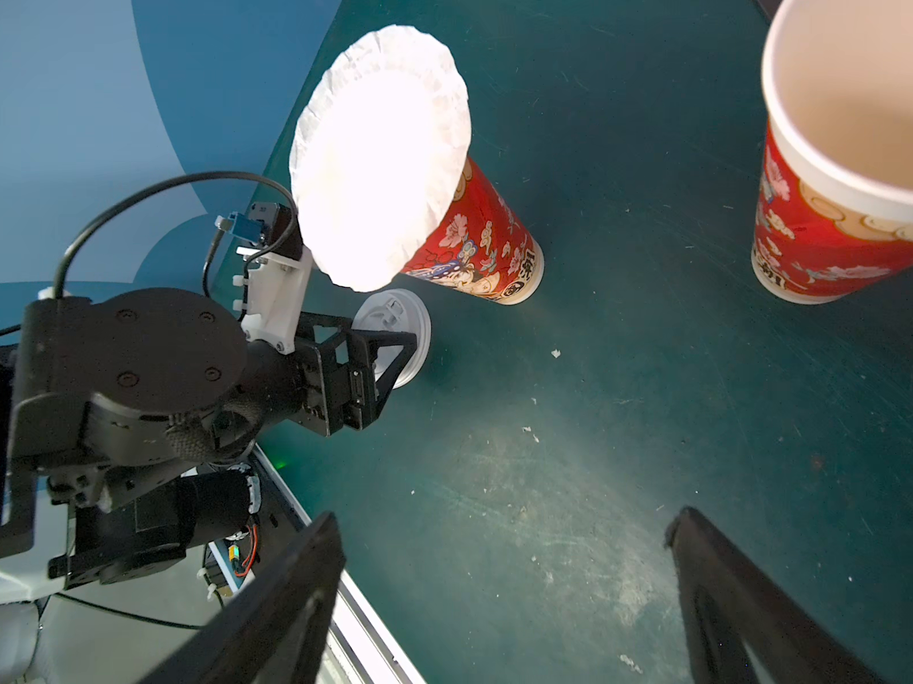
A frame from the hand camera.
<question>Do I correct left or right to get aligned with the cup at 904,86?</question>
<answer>Right</answer>
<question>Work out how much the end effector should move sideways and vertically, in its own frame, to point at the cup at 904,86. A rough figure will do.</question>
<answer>Right: 0.11 metres, then up: 0.10 metres</answer>
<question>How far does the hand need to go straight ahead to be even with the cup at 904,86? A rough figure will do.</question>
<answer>Roughly 0.06 metres</answer>
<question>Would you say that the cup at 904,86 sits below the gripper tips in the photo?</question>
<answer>No</answer>
